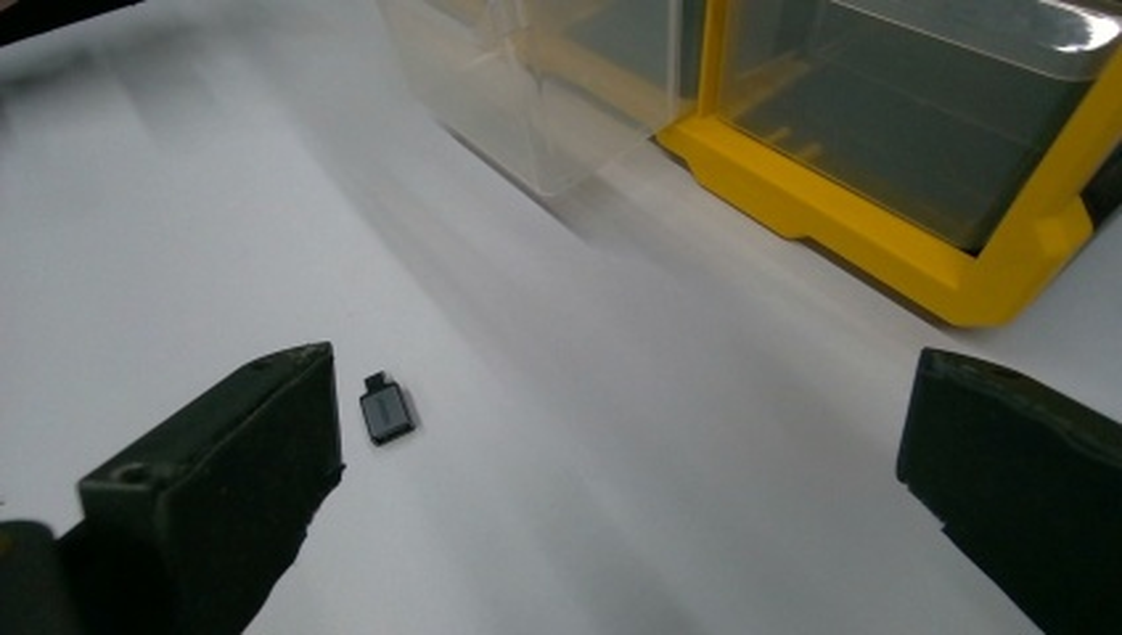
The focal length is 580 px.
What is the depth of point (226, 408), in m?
0.069
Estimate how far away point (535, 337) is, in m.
0.214
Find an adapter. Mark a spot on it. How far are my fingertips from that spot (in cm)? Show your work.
Where the fingertips would meet: pixel (605, 350), depth ≈ 11.2 cm
Adapter: pixel (387, 408), depth ≈ 19.7 cm
Forward = object depth - fingertip depth = 19.7 - 11.2 = 8.5 cm
Right of the fingertips ≈ -6.8 cm
Down from the fingertips ≈ 2.5 cm
Distance = √(forward² + right² + down²) = √(8.5² + (-6.8)² + 2.5²) = 11.2 cm
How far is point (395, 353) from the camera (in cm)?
21.7
